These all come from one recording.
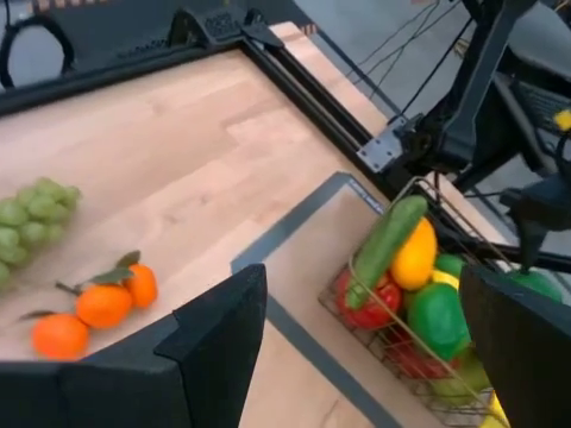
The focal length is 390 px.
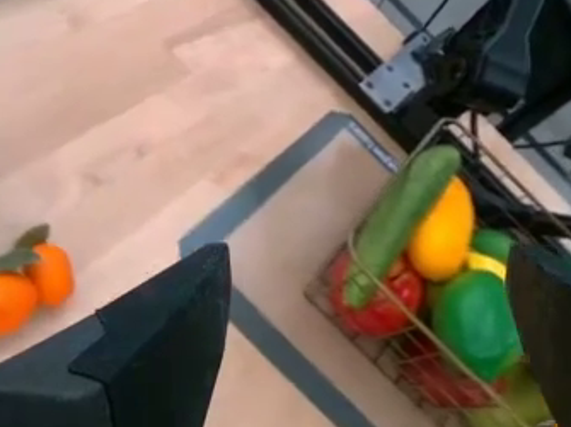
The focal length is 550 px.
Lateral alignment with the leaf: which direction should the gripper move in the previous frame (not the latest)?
Left
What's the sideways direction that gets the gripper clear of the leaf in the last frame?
Right
